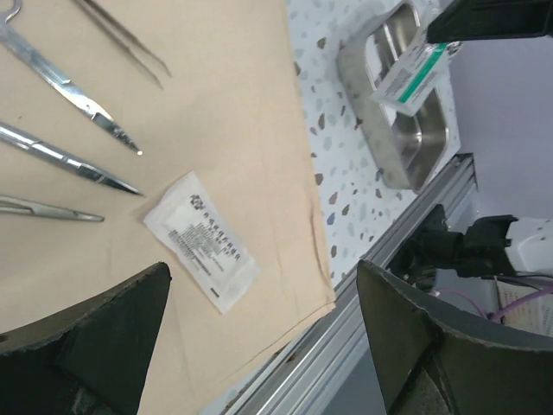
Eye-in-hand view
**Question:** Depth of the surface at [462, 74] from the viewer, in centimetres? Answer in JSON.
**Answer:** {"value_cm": 67.0}

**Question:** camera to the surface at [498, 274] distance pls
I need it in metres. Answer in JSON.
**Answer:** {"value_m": 0.480}

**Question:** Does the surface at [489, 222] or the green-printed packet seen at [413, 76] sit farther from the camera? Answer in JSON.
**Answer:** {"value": "surface at [489, 222]"}

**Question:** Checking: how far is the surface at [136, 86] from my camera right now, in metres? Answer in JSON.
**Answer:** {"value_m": 0.253}

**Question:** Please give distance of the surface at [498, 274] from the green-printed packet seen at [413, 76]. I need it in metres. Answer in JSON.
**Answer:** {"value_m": 0.338}

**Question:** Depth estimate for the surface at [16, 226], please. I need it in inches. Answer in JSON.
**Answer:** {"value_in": 8.2}

